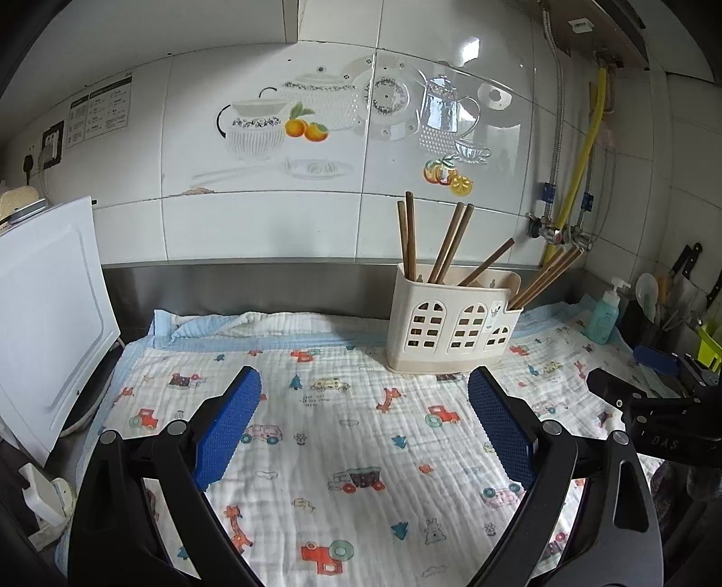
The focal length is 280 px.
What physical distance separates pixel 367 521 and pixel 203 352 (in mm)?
321

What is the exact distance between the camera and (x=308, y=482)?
0.719 ft

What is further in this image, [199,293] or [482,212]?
[482,212]

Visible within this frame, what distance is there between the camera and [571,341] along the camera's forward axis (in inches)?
18.88

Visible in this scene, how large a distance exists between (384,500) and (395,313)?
23.3 centimetres

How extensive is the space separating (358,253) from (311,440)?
0.987 feet

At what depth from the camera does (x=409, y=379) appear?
0.372 m

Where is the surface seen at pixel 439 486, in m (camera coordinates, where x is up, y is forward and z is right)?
(-0.197, 0.223, 0.076)

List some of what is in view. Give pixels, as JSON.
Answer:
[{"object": "white board", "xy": [43, 316]}]

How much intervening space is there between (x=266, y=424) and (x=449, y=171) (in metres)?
0.465

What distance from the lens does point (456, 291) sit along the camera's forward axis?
32.5 cm

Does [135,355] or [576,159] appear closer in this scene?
[135,355]

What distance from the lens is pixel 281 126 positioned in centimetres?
34.3

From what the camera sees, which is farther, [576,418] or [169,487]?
[576,418]

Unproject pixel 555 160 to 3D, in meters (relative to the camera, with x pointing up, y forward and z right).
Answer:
(0.263, 0.412, 0.381)

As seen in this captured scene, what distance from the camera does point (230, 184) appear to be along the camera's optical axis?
0.363 meters

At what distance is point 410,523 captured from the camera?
0.187 m

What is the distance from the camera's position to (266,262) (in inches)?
16.11
